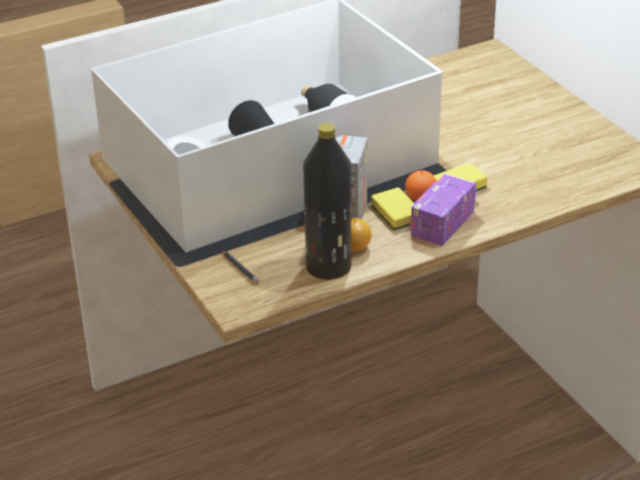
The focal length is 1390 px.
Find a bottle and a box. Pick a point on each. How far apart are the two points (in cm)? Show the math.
Bottle: pixel (327, 207), depth ≈ 253.4 cm
Box: pixel (442, 209), depth ≈ 269.2 cm
Difference across the image ≈ 22.4 cm
Depth difference = 269.2 - 253.4 = 15.8 cm
Total distance = sqrt(difference across the image^2 + depth difference^2) = sqrt(22.4^2 + 15.8^2) = 27.4 cm
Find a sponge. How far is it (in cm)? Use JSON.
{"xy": [393, 208], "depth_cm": 277.2}
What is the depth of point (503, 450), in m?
3.437
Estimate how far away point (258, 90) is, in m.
3.111
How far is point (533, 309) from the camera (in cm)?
363.3
